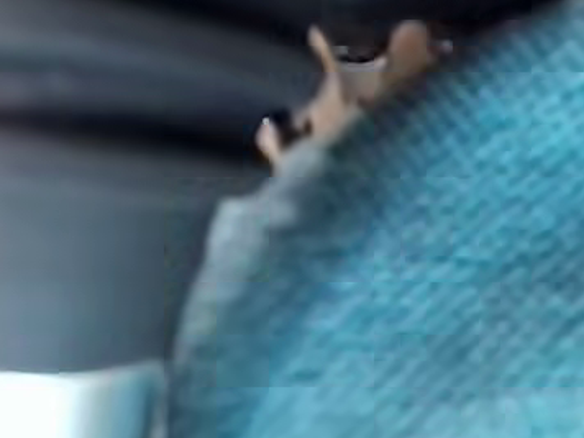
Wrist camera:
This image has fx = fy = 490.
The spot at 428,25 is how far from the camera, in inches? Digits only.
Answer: 4.2
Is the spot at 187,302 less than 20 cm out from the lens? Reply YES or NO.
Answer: YES.
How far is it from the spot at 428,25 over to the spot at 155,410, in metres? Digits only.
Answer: 0.093
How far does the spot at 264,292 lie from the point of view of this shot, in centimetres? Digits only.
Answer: 9.0
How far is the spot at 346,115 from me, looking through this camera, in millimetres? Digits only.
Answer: 108
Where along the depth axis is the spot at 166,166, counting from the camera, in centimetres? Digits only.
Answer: 6.8
